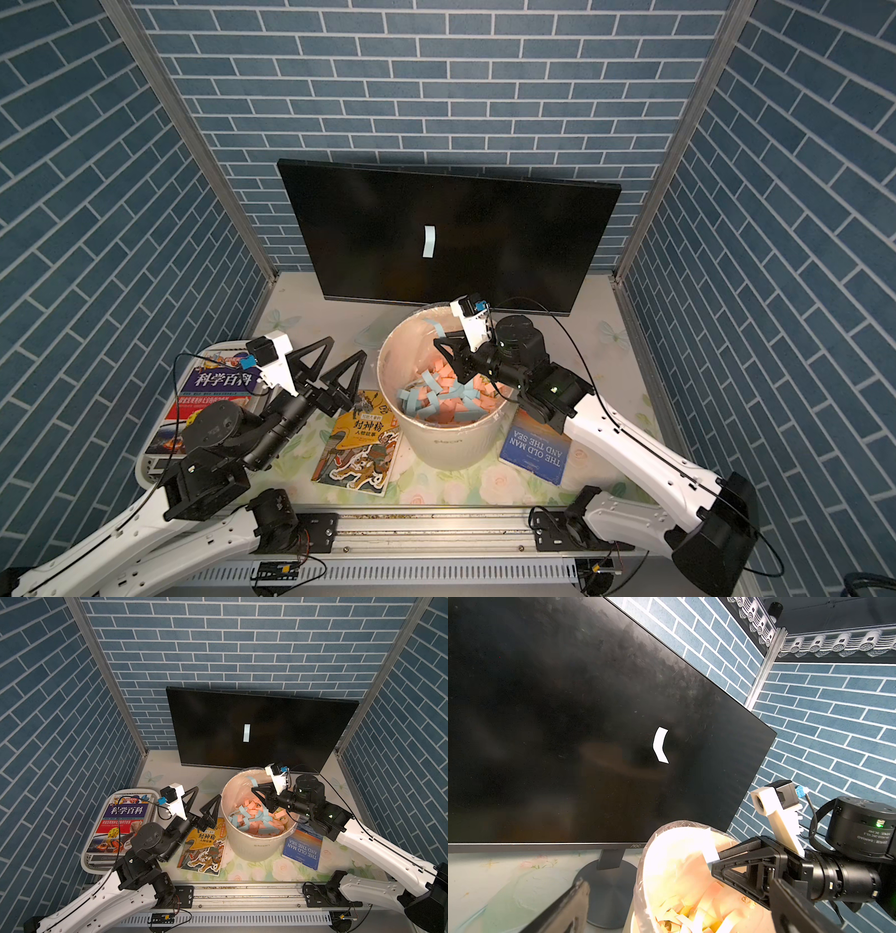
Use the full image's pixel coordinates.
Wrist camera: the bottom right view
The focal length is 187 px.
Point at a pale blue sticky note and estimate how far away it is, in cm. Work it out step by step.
Position in the image: (660, 746)
Edges: (660, 727), (660, 762)
Size in pixels = 762 - 727 = 35 px
Actual size ~ 6.2 cm
Depth = focal length * actual size / size in pixels = 187 * 6.2 / 35 = 33.1 cm
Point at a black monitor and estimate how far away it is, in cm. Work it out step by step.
Position in the image: (547, 727)
Edges: (532, 849), (626, 614)
Size in pixels = sqrt((626 - 532)**2 + (849 - 614)**2) = 253 px
Actual size ~ 35.9 cm
Depth = focal length * actual size / size in pixels = 187 * 35.9 / 253 = 26.5 cm
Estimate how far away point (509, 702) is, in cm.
22.4
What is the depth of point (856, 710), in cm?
59.5
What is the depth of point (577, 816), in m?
0.324
